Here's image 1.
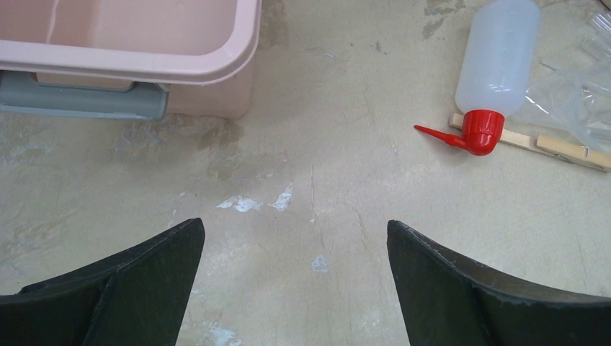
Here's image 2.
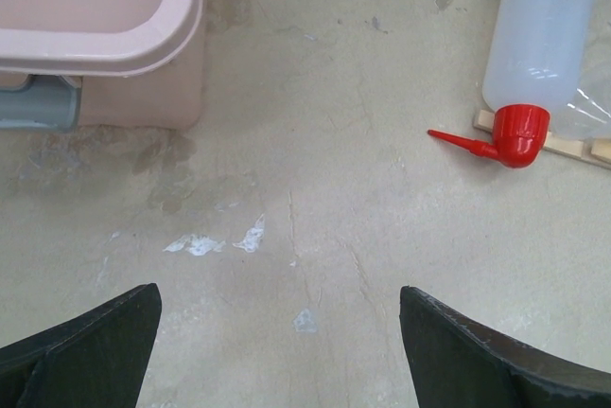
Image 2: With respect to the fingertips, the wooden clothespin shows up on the right side of the frame.
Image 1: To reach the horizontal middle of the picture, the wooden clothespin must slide left.
